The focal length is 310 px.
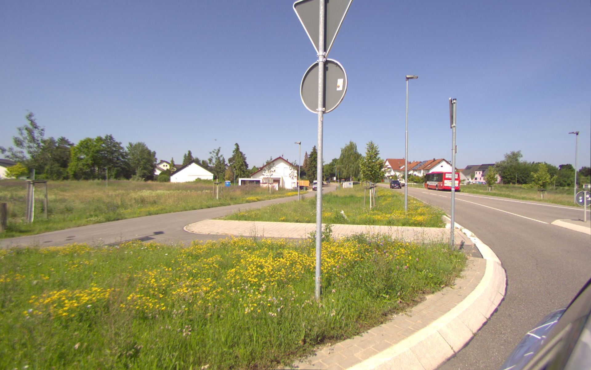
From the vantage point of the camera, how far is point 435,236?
8.81 metres

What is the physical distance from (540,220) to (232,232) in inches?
520

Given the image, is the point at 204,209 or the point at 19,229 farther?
the point at 204,209

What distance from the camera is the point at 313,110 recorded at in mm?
3627

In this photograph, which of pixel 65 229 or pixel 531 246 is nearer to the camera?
pixel 531 246

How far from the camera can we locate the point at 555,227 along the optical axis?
11.1 metres

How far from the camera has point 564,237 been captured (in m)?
9.09

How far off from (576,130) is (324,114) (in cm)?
2756

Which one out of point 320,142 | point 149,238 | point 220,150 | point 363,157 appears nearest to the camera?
point 320,142

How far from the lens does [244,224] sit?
457 inches

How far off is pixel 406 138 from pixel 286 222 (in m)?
7.44

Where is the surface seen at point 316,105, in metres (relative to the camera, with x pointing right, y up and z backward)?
(0.30, 0.86, -3.61)

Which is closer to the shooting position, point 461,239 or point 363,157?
point 461,239

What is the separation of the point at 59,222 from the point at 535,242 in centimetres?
1601

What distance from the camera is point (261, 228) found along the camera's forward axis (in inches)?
426

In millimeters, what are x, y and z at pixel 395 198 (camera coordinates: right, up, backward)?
(9507, -1516, -27958)

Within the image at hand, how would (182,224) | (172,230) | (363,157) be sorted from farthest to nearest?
(363,157) > (182,224) > (172,230)

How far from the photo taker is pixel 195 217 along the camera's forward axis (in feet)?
45.2

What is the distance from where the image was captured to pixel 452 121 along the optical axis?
5912 mm

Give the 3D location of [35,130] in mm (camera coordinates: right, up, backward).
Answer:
(-10671, 2053, -12745)

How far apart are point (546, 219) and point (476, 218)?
2.81 m

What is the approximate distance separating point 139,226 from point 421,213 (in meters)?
11.5

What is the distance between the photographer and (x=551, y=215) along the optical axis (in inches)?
588
